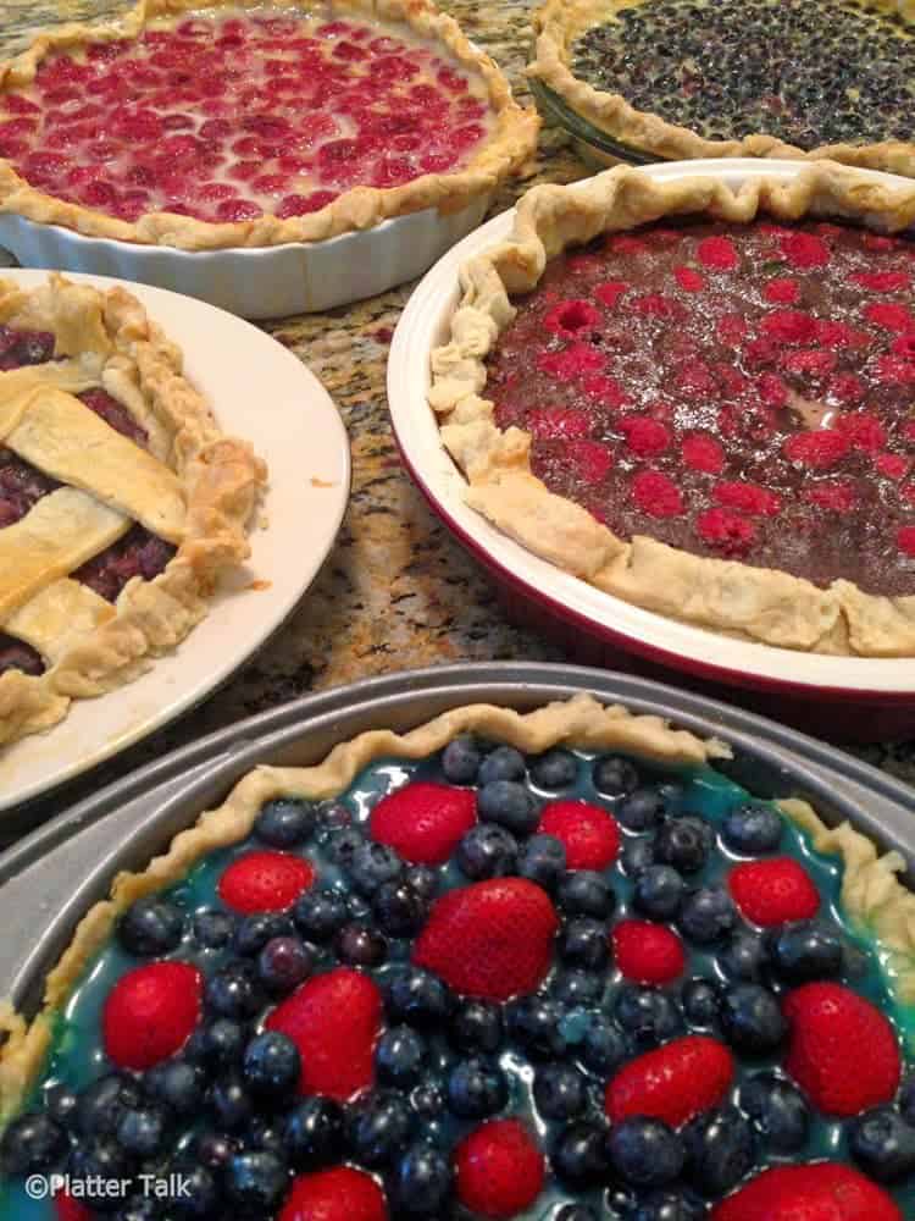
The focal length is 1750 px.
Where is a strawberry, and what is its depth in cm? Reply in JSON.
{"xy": [491, 938], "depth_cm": 37.9}
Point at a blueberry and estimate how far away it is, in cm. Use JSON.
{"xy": [719, 1149], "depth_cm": 35.5}
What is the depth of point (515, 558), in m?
0.47
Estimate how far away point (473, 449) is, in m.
0.50
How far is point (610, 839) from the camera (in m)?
0.41
